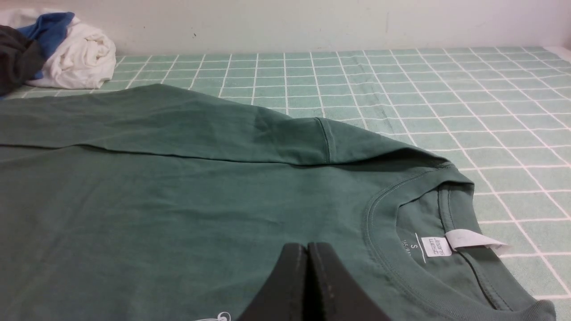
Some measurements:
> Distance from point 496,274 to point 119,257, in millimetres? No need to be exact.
285
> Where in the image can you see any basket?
No basket in this image.
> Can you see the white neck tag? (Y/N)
Y.
